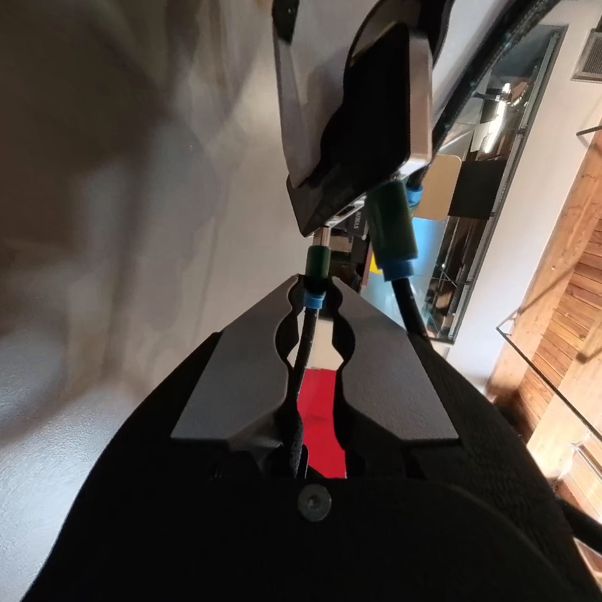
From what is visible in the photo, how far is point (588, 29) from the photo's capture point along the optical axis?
2.69 m

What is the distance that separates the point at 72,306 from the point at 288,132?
0.310 feet

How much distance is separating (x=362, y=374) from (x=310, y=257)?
0.08m

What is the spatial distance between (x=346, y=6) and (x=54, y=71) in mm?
74

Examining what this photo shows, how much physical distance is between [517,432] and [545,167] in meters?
3.46

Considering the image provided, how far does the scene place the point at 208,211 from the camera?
14.9 cm

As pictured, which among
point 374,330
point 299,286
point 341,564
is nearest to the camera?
point 341,564

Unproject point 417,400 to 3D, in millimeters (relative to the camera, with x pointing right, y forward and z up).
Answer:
(30, 71, -25)

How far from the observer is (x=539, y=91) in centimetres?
300.5

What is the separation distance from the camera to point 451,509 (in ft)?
0.15

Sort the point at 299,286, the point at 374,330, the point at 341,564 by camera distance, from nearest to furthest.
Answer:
the point at 341,564 < the point at 374,330 < the point at 299,286

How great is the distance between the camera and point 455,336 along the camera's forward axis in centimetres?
407.1

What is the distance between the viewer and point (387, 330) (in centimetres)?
9.5

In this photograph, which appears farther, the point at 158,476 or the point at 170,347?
the point at 170,347

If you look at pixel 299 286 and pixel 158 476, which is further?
pixel 299 286

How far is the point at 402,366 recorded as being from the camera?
0.266ft

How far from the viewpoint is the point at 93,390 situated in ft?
0.33

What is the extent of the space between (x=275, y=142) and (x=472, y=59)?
15.7 centimetres

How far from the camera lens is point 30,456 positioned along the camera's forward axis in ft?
0.27

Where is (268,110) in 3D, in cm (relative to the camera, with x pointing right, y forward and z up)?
(-2.2, 19.9, 13.0)

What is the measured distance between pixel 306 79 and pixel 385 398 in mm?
98

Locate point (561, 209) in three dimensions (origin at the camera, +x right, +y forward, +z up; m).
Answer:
(3.110, 3.250, 1.090)
